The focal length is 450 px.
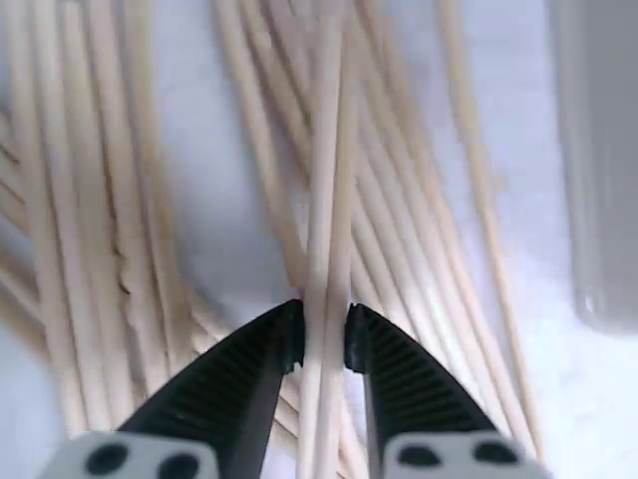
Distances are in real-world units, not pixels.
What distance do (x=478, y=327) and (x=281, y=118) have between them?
92 millimetres

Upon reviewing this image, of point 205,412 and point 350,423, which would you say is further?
point 350,423

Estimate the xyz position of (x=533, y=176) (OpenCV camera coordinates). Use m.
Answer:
(0.067, -0.021, 0.148)

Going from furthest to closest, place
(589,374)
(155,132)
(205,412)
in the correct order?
(589,374), (155,132), (205,412)

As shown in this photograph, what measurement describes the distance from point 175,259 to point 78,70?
53 millimetres

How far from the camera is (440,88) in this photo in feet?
0.448

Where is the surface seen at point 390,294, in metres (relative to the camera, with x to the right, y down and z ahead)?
(0.019, 0.017, 0.136)

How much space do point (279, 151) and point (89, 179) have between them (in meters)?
0.049

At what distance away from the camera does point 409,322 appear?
0.458 ft

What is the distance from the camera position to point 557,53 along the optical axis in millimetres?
143

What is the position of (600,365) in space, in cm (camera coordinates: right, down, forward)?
(9.9, 4.6, 16.5)

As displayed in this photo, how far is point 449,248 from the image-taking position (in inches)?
5.56

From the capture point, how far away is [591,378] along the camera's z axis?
6.49 inches

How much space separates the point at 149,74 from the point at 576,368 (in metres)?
0.169

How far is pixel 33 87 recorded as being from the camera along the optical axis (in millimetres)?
108

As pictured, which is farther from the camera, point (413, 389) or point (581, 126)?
point (581, 126)

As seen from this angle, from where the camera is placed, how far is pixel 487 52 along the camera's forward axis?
0.138m

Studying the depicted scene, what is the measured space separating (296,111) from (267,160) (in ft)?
0.051

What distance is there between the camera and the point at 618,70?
147 mm

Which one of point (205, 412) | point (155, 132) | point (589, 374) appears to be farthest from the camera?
point (589, 374)

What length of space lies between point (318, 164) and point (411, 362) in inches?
2.27

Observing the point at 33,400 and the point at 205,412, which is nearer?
the point at 205,412

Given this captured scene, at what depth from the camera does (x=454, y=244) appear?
14.2 centimetres
